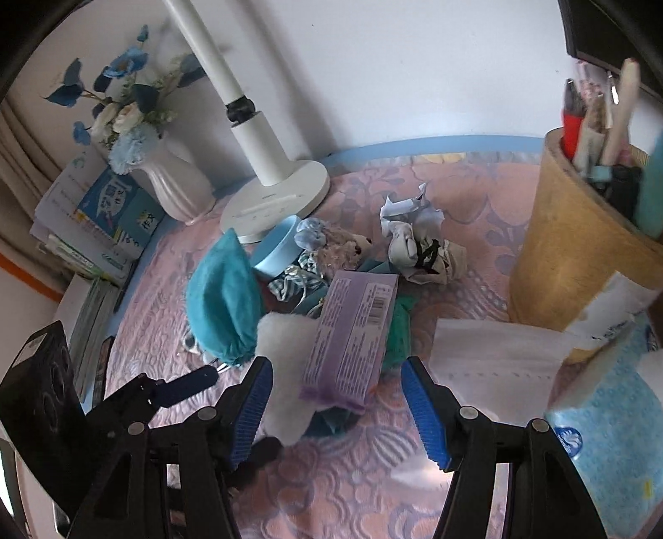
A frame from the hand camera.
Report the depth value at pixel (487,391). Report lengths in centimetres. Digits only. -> 10.6
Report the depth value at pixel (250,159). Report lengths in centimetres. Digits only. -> 30.7
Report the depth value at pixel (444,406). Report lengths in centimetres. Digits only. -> 7.2
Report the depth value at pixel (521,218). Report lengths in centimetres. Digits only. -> 19.2
